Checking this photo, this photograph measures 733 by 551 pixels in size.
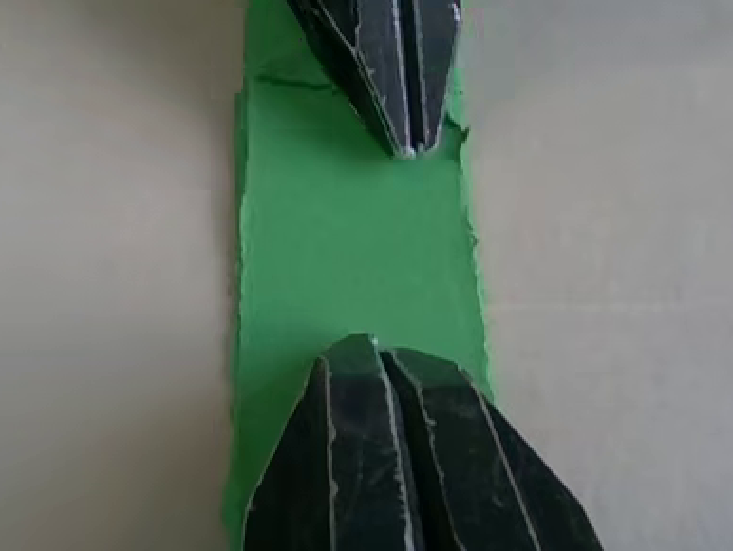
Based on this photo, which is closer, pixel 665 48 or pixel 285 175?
pixel 285 175

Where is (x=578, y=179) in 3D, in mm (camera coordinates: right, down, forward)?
(35, -16, 124)

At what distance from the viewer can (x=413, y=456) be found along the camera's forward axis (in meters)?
0.072

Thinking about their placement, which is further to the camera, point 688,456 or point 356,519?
point 688,456

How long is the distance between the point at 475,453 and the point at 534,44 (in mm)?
89

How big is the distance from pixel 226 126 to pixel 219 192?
1.3cm

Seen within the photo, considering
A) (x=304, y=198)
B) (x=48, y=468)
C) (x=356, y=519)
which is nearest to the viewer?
(x=356, y=519)

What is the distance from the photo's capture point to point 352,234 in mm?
114

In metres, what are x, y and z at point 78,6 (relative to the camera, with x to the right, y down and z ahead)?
(-0.051, -0.047, 0.128)

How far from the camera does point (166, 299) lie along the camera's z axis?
4.22 inches

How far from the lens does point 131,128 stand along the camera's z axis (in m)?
0.119

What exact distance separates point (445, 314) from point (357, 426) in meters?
0.042

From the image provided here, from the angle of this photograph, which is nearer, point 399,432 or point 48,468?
point 399,432

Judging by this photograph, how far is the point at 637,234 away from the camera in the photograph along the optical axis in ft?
0.395

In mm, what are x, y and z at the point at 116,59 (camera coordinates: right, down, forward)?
(-42, -37, 124)

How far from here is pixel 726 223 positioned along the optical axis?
12.3cm

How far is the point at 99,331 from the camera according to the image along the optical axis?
104 mm

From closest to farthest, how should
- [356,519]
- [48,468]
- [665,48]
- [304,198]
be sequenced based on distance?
1. [356,519]
2. [48,468]
3. [304,198]
4. [665,48]

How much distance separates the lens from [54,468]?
3.77 inches

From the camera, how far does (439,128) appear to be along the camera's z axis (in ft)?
0.369

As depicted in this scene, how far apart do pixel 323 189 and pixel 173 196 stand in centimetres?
2.3

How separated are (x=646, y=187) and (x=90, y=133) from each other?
91 millimetres

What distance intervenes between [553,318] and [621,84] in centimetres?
4.8
